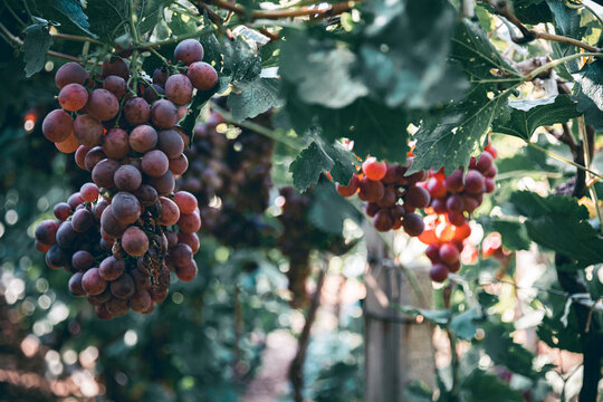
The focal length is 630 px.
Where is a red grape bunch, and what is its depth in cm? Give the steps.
Location: (125, 182)
Edges: (114, 316), (127, 64)
Apparent size = √((127 - 114)² + (316 - 64)²) = 252 px
Physical size ≈ 20.7 cm
Distance = focal length × physical size / apparent size = 630 × 20.7 / 252 = 51.8 cm
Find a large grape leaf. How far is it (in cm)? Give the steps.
Location: (472, 111)
Edges: (437, 169), (491, 45)
Apparent size = √((491 - 437)² + (169 - 45)²) = 135 px
Physical size ≈ 11.6 cm
Distance = focal length × physical size / apparent size = 630 × 11.6 / 135 = 54.1 cm
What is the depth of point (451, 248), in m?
0.776
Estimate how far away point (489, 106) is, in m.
0.537
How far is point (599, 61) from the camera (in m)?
0.553
